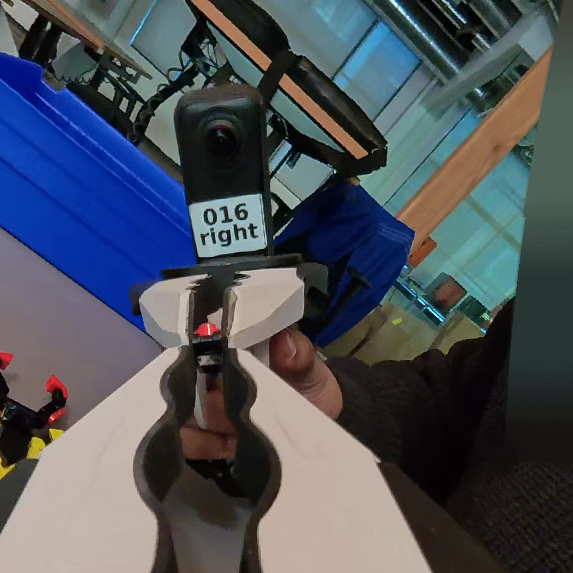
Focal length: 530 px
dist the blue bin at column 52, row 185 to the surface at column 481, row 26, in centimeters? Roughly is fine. 541 centimeters
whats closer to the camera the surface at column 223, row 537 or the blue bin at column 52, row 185 The surface at column 223, row 537
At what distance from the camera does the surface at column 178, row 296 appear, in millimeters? 176 millimeters
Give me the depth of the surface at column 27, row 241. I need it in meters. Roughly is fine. 0.47 meters
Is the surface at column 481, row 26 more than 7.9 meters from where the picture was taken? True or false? False
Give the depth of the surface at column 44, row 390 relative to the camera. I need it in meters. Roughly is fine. 0.31 meters
